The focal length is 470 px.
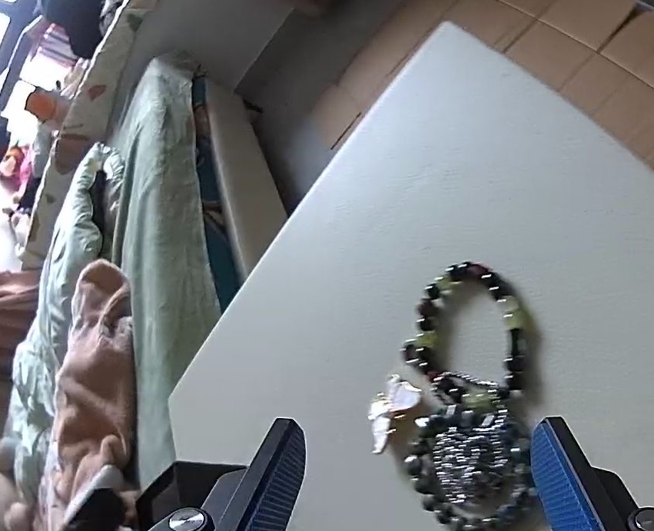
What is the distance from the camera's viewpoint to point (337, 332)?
0.909 ft

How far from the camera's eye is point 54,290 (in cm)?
91.6

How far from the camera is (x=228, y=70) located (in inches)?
63.67

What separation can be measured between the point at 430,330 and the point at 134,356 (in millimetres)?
496

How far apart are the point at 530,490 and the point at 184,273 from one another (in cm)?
60.2

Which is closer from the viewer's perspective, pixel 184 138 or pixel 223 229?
pixel 223 229

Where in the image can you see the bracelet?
(474, 317)

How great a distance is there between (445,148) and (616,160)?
0.100 metres

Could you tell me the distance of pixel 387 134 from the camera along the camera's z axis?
0.290 m

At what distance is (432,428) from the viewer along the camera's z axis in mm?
200

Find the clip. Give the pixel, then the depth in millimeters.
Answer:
(397,409), 223 millimeters

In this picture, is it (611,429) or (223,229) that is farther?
(223,229)

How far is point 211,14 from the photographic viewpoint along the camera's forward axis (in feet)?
4.768

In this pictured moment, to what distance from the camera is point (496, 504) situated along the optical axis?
16.6 cm

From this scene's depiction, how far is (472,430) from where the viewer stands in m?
0.183

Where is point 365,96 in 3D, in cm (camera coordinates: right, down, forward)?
(8.4, -42.7, 114.7)

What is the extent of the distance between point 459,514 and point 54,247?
42.53 inches

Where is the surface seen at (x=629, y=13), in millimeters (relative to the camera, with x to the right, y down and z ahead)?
(484, -452, 607)
